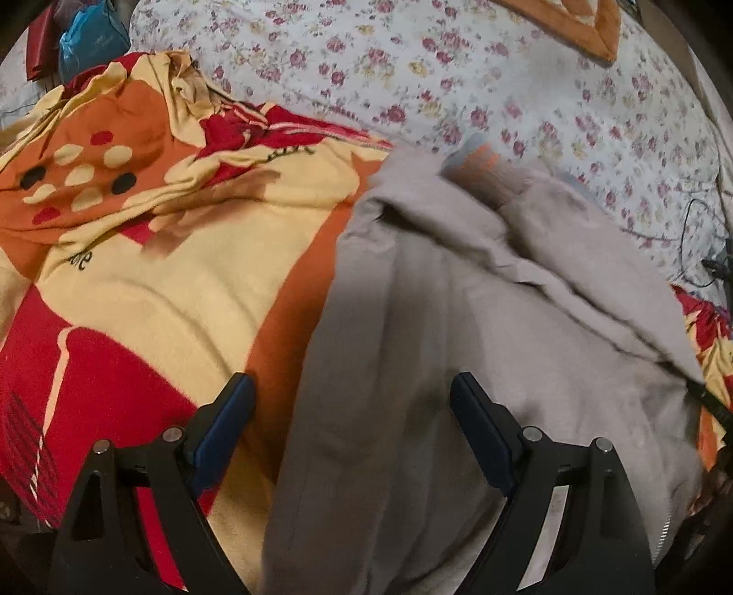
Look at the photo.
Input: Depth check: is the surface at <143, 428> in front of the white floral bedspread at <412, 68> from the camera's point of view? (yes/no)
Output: Yes.
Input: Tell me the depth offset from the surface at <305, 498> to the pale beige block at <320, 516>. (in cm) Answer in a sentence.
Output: I can't answer that: there isn't a pale beige block in the photo.
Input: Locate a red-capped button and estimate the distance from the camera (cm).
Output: This image doesn't seem to have a red-capped button in it.
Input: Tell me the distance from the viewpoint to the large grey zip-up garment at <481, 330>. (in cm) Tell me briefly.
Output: Around 13.1 cm.
